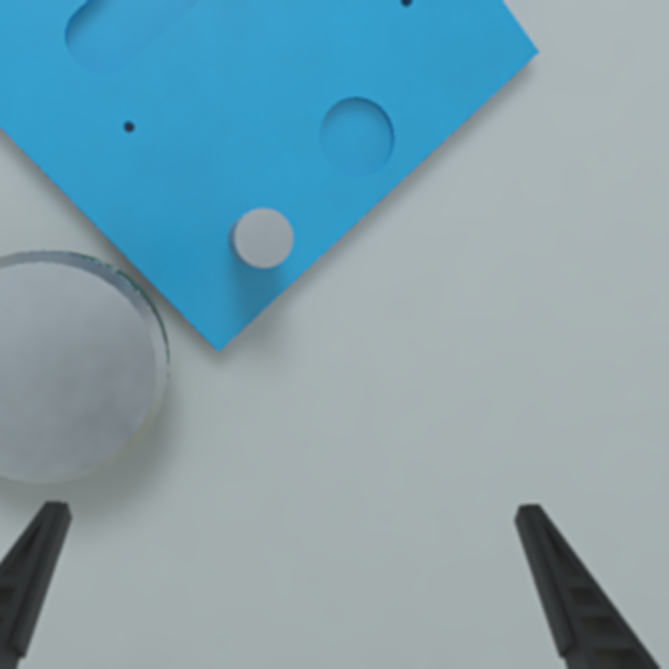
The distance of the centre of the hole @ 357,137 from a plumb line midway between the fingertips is 11.6 cm.
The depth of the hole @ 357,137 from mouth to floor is 0.4 cm.
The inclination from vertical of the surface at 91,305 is 90 deg.
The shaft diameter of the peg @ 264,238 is 2.1 cm.
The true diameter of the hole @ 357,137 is 3.2 cm.
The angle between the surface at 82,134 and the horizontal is 0 deg.
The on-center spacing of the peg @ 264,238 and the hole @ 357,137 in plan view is 6.1 cm.
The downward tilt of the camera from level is 74 deg.
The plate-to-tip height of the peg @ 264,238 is 3.4 cm.
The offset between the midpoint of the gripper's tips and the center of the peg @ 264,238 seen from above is 6.2 cm.
